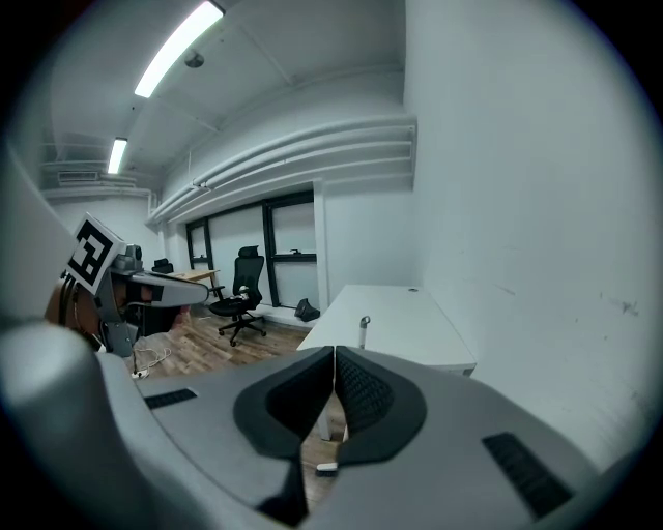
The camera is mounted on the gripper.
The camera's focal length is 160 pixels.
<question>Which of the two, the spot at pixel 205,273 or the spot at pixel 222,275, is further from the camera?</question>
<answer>The spot at pixel 222,275.</answer>
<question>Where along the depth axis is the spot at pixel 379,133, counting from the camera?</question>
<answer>Roughly 1.06 m.</answer>
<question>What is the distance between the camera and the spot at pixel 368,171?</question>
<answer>Roughly 1.49 m.</answer>
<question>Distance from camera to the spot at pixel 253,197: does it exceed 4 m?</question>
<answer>Nope.</answer>
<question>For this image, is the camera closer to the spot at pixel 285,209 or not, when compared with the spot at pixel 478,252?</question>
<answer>Nope.</answer>
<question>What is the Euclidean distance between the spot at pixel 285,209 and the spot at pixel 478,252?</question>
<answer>Roughly 2.29 m.</answer>
